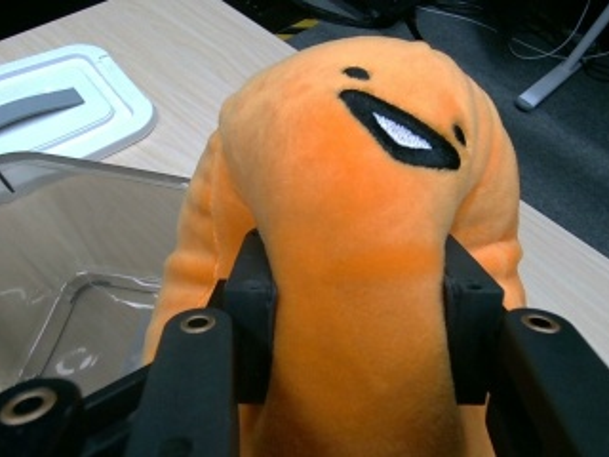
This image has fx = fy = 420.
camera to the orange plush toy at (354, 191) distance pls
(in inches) 2.9 inches
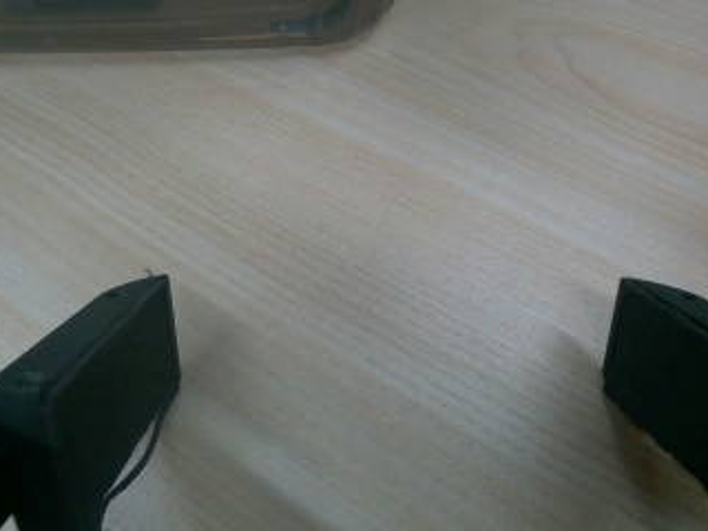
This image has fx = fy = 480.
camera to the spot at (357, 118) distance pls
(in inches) 5.3 inches
